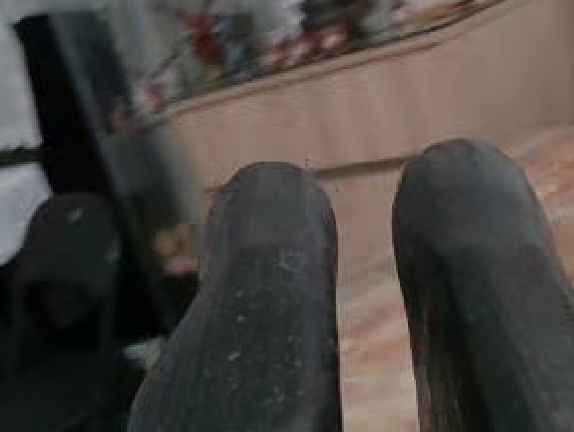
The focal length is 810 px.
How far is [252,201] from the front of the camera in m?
0.094

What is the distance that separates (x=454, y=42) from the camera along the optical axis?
110.1cm

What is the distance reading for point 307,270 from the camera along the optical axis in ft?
0.258

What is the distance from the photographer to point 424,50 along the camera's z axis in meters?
1.135

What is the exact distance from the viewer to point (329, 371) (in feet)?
0.219

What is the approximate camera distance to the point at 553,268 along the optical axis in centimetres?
7.8

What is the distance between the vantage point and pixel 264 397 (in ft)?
0.208
